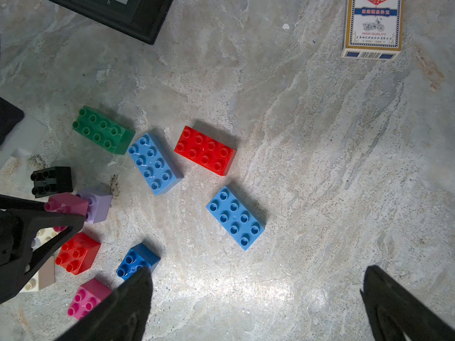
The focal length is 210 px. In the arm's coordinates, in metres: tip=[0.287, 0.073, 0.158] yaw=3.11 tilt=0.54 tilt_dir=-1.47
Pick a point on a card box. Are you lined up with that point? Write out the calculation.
Card box: at (373, 14)
Spot straight below the gripper: (266, 213)
Error right in the image ≈ 0.117 m
Error up in the image ≈ 0.204 m
Image right, in the arm's axes = (cos(yaw), sin(yaw)) = (cos(3.11), sin(3.11)) = (-1.000, 0.032)
Image up, in the arm's axes = (-sin(yaw), cos(yaw)) = (-0.032, -1.000)
Move = error right × image right + error up × image up = 0.117 × (-1.000, 0.032) + 0.204 × (-0.032, -1.000) = (-0.124, -0.200) m
Target = tip + move = (0.287, 0.073) + (-0.124, -0.200) = (0.163, -0.127) m
Distance to move = √((-0.124)² + (-0.200)²) = 0.235 m
Lined up (within 0.02 m)? 0.235 ≥ 0.02, so no
